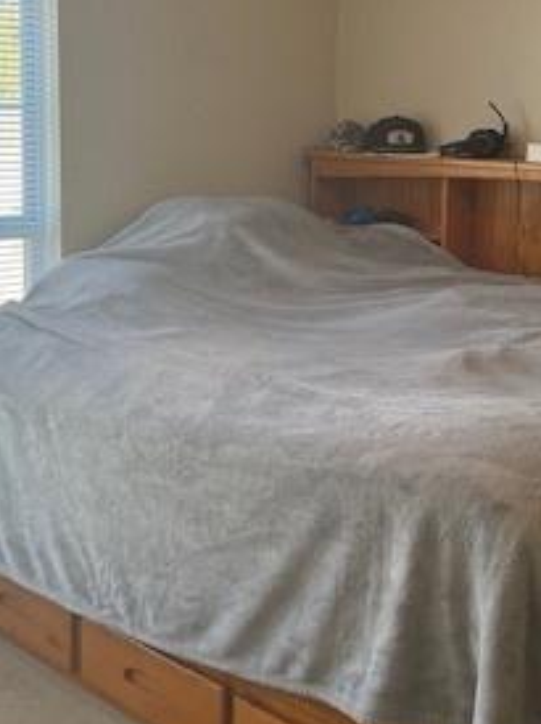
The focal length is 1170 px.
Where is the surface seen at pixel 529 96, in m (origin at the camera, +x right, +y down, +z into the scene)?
(0.86, -0.88, 3.81)

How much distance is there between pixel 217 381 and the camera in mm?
2635

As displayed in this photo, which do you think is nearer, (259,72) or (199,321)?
(199,321)

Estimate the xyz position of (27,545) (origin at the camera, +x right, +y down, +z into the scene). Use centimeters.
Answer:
(-60, 45, 294)

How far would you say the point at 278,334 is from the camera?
10.0 feet

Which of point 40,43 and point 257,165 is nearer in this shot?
point 40,43

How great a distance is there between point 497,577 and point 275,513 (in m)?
0.52

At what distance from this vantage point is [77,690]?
2.94 meters

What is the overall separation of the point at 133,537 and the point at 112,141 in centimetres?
158

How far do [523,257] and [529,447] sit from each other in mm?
1881

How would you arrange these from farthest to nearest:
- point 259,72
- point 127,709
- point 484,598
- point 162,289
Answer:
point 259,72 → point 162,289 → point 127,709 → point 484,598

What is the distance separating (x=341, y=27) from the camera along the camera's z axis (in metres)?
4.32

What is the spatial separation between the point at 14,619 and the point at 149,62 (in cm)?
178

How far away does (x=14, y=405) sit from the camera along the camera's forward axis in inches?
117

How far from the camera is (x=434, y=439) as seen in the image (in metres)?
2.15

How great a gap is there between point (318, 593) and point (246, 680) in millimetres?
334

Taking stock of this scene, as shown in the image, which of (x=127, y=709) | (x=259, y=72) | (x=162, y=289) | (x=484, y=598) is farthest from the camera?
(x=259, y=72)

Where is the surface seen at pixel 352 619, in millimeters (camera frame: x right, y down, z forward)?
(147, 457, 2146)

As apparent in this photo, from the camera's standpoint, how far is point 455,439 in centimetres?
214

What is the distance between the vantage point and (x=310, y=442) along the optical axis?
2.27 m

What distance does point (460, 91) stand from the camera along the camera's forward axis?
400cm

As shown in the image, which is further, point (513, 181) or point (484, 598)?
point (513, 181)

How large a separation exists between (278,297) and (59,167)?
83 centimetres
